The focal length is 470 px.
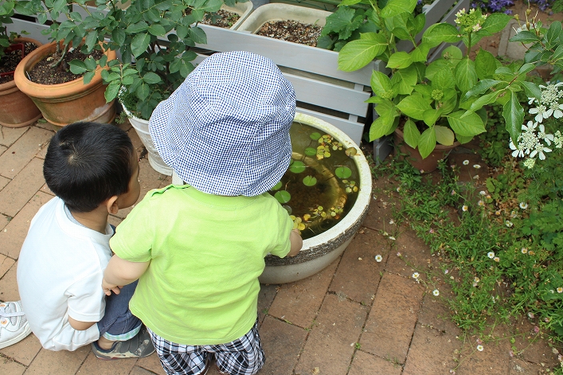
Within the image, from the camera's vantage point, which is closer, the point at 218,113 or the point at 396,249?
the point at 218,113

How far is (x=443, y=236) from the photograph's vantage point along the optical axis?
8.92 ft

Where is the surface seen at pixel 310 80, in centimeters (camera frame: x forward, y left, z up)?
(291, -18, 66)

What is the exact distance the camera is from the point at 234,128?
4.05 feet

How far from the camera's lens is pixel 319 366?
2.30m

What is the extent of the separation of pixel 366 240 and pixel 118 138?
1600 millimetres

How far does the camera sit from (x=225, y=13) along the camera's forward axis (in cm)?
342

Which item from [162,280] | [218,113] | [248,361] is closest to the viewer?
[218,113]

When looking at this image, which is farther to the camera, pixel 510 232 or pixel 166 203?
pixel 510 232

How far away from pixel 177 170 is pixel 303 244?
3.09 ft

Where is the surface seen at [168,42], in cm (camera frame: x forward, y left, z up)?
(310, 75, 96)

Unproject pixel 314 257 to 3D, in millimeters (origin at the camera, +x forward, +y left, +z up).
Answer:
(2256, -156, -336)

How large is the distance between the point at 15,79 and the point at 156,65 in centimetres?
118

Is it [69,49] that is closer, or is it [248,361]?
[248,361]

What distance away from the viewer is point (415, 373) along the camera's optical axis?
2276 millimetres

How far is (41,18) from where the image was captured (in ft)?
8.02

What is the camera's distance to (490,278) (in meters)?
2.49

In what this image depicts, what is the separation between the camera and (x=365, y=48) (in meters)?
2.51

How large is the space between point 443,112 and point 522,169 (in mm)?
787

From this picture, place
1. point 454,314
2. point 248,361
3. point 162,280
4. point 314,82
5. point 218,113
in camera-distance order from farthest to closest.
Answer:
point 314,82 → point 454,314 → point 248,361 → point 162,280 → point 218,113

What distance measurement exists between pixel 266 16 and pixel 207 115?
2.27 meters

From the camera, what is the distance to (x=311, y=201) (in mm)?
2542

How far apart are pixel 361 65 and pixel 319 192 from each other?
0.71m
